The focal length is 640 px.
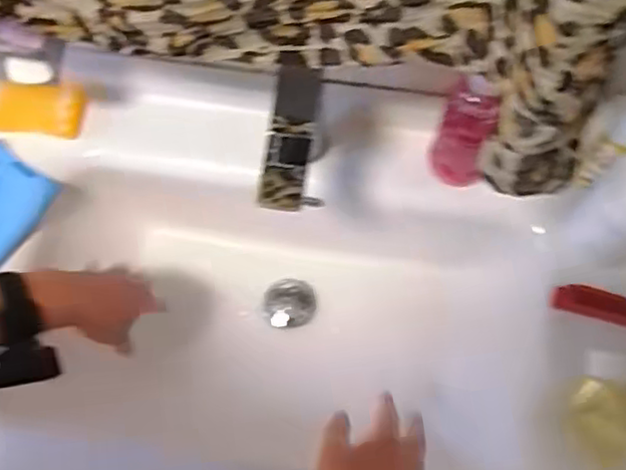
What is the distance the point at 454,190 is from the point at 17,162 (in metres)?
0.508

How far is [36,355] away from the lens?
579mm

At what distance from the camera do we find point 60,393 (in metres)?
0.722

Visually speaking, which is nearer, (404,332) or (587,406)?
(587,406)

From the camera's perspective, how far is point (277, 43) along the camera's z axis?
0.543 metres

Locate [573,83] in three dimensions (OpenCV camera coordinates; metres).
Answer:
(0.148, -0.085, 0.371)

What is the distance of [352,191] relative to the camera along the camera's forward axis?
30.53 inches

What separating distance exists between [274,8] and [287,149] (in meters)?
0.159

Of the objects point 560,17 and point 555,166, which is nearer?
point 560,17

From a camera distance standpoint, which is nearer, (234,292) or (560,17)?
(560,17)

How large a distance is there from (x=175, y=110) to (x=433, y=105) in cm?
31.2

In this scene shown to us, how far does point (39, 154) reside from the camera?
0.786m

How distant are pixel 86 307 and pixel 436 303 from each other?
1.369 ft

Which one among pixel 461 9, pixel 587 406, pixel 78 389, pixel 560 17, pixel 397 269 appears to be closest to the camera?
pixel 560 17

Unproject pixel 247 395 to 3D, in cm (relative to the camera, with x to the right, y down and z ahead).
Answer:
(-8.1, 20.0, 78.2)

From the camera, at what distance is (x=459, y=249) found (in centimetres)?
78.7

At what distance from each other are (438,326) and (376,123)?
259 mm

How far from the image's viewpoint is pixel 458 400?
73.7cm

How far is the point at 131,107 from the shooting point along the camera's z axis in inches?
31.52

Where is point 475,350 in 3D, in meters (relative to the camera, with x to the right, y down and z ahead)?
(0.192, 0.138, 0.750)

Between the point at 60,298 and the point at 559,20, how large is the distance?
1.516ft

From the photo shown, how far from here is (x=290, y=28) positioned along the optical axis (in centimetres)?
52.5

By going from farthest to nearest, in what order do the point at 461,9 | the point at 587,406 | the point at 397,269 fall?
the point at 397,269 → the point at 587,406 → the point at 461,9
